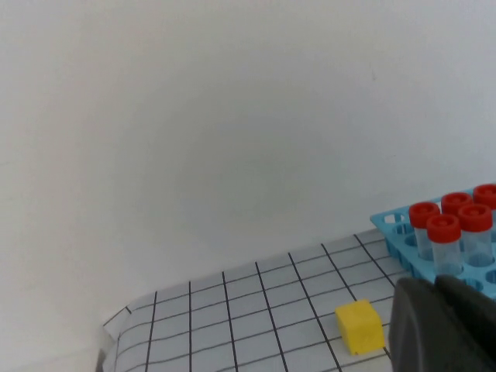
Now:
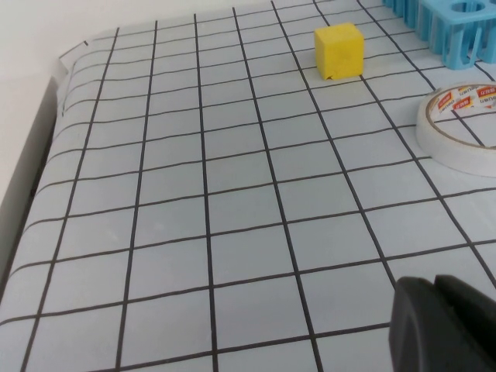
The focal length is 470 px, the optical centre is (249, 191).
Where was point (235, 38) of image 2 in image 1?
[262, 301]
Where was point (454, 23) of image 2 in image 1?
hidden
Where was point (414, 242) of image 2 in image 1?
out of view
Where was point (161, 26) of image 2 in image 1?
[194, 289]
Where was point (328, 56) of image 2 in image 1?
[352, 337]
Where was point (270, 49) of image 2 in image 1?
[296, 314]
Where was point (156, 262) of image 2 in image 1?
out of view
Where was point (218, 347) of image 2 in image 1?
out of view
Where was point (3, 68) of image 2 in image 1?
[52, 339]
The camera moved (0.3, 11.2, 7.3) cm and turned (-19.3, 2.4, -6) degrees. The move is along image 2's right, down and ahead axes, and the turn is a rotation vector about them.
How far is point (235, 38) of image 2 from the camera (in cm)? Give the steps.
Match in image 1: (262, 301)
Lens distortion: small
With the camera's turn undone = (262, 301) rotated by (19.3, -2.4, 6) degrees = (239, 141)
Disparity in y = 141 - 38 = 103 px
Pixels from centre = 141 - 191 = -50 px
Depth = (focal length · move down - pixels from centre · move ahead) / disparity = (470 · 11.2 - (-50) · 7.3) / 103 = (5264 - (-365)) / 103 = 5629 / 103 = 54.7 cm
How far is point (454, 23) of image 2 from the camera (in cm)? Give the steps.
Match in image 1: hidden, so can't triangulate
Depth by eye ≈ 39.1 cm
